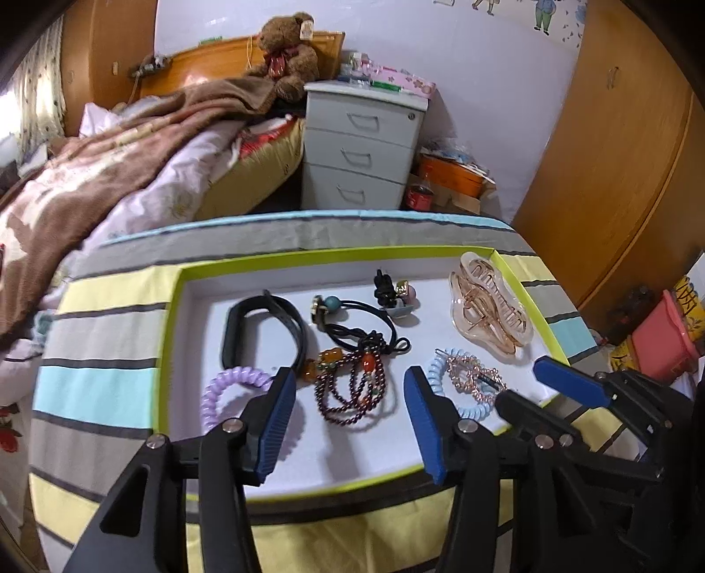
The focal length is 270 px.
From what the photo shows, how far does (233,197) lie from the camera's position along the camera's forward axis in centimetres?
65.2

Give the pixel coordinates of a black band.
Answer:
(265, 326)

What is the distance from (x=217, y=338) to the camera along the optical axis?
17.3 cm

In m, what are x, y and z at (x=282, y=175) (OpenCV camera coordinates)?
(-0.225, -0.433, 0.828)

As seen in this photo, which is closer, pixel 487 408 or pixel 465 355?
pixel 487 408

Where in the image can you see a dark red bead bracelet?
(353, 392)

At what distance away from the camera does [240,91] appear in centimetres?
69.1

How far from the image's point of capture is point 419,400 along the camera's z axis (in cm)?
9.6

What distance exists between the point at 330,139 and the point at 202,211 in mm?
518

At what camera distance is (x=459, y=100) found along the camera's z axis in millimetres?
905

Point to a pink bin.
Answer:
(666,344)

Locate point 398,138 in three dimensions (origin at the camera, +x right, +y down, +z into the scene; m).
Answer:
(0.163, -0.535, 0.751)

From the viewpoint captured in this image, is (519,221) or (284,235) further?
(519,221)

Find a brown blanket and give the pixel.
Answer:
[110,162]

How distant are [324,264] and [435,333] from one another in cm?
10.1

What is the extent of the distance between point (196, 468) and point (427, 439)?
7.6cm

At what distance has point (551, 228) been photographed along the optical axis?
811 millimetres

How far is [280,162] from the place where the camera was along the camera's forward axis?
31.02 inches

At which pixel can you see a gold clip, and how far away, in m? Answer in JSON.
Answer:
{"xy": [467, 379], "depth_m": 0.175}

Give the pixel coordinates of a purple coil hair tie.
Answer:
(229,388)

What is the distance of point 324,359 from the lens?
16.8 centimetres

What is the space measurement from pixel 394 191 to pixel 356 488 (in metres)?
0.956
